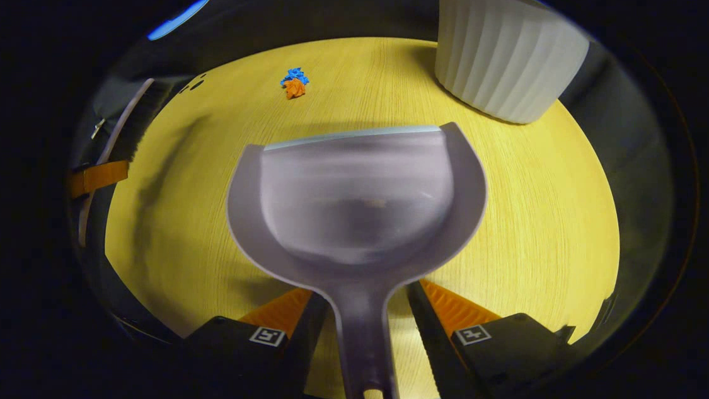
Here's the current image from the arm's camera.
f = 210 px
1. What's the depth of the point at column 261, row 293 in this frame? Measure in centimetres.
14.6 centimetres
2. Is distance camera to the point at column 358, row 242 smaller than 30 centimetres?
Yes
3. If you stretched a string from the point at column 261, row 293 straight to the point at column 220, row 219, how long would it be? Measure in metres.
0.098 metres
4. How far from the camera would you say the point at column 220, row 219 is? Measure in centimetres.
18.0 centimetres
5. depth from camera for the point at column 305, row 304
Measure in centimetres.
10.7 centimetres
